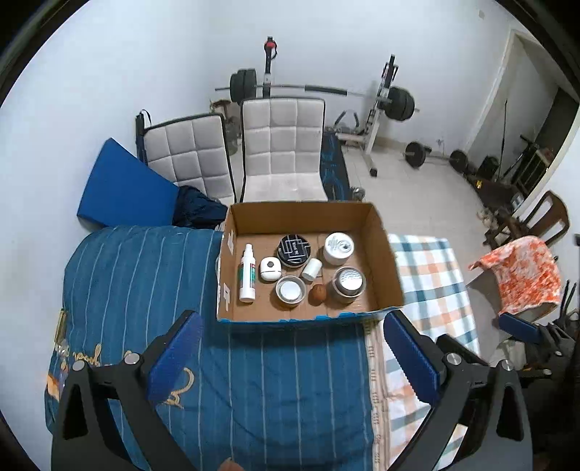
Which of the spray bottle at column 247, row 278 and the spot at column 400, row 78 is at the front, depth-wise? The spray bottle at column 247, row 278
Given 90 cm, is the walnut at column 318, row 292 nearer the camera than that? Yes
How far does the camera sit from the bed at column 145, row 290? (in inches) Roughly 17.0 in
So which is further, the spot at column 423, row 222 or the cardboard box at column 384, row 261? The spot at column 423, row 222
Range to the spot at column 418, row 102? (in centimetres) Roughly 164.8 cm
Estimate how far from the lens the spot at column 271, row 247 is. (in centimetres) Roughly 52.8 cm
